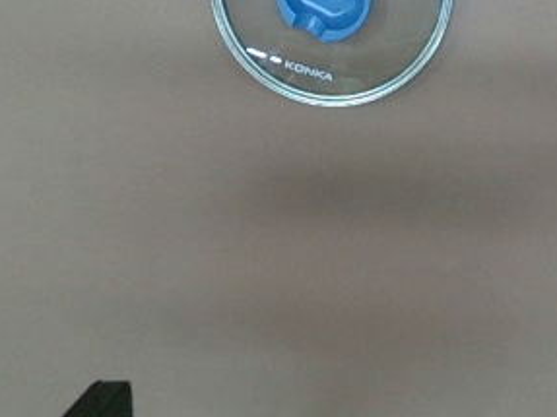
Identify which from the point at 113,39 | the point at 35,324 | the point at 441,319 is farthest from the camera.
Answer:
the point at 35,324

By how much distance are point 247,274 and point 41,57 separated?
0.223m

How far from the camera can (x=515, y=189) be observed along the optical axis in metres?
0.555

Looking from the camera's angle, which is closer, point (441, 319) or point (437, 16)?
point (437, 16)

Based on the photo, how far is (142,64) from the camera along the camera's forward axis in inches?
22.04

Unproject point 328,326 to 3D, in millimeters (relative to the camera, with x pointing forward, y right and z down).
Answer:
(622, 43, 94)

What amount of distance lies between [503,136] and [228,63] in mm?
210

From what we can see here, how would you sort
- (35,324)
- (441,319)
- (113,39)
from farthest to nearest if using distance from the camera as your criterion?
1. (35,324)
2. (441,319)
3. (113,39)

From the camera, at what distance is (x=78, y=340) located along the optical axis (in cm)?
66.1

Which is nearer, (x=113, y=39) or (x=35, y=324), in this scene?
(x=113, y=39)

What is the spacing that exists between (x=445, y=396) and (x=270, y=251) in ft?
0.625

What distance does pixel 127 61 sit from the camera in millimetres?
561

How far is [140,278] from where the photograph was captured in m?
0.630

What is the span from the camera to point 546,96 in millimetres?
523

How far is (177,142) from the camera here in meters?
0.581

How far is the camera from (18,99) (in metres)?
0.585

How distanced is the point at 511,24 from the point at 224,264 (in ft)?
0.947

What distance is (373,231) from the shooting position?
58.6 cm

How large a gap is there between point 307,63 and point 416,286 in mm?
197

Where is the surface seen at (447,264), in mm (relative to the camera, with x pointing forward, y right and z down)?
(587, 133, 44)

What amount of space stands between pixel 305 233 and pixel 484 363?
18.2cm

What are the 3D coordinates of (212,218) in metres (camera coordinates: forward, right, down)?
(0.601, -0.048, 0.006)
